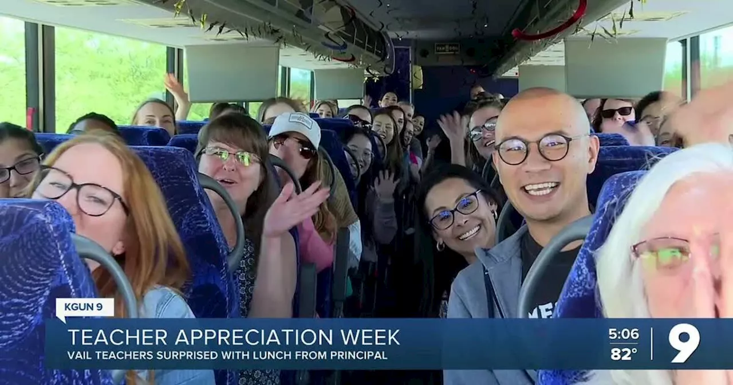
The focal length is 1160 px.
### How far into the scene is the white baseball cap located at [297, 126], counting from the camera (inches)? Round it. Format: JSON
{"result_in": 168}

